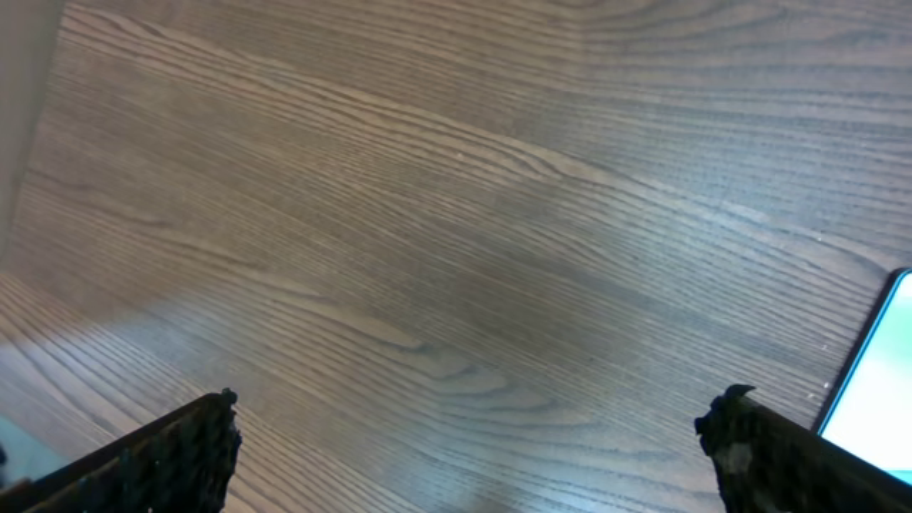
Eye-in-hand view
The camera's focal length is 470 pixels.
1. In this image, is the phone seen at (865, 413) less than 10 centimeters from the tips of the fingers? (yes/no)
No
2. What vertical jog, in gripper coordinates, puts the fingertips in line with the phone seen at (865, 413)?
Down by 13.0 centimeters
